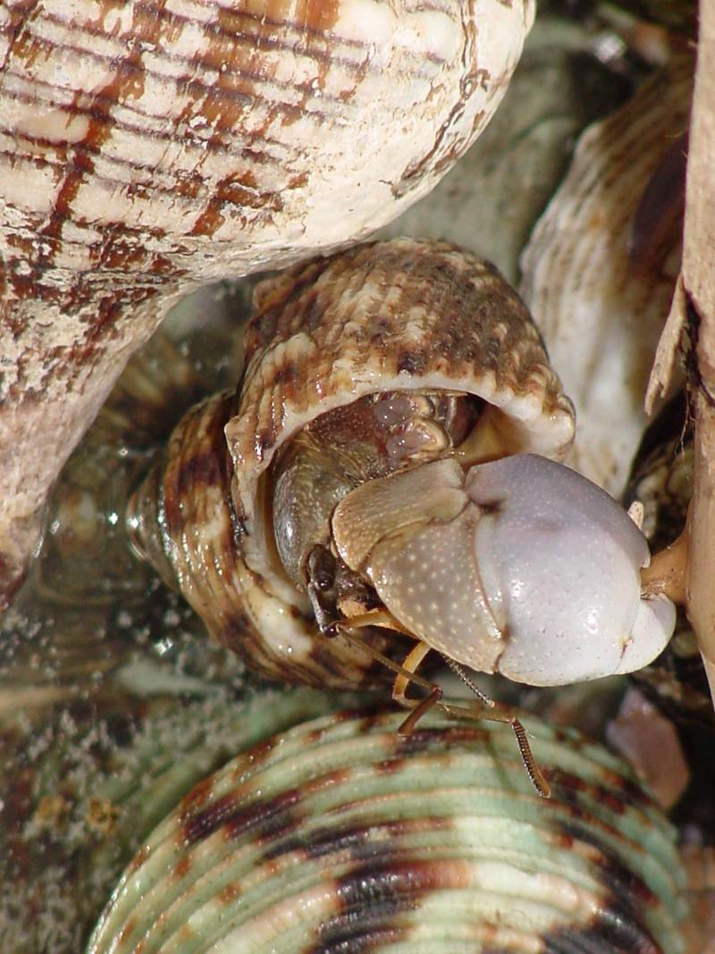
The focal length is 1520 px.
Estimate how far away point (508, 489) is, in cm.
6.8
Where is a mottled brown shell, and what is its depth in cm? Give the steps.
Position in the image: (305, 381)
Edges: (187, 598), (476, 258)
Size in the image = √((476 - 187)² + (598 - 258)²) = 446 px
Real size ≈ 2.2 cm
Depth = focal length · real size / size in the image = 1520 · 2.2 / 446 = 7.5 cm
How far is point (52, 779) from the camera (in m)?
0.079
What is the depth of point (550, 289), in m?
0.088
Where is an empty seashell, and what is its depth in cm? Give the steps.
Position in the image: (612, 267)
Edges: (585, 473), (673, 61)
Size in the image = √((673 - 585)² + (473 - 61)²) = 421 px
Real size ≈ 2.4 cm
Depth = focal length · real size / size in the image = 1520 · 2.4 / 421 = 8.7 cm
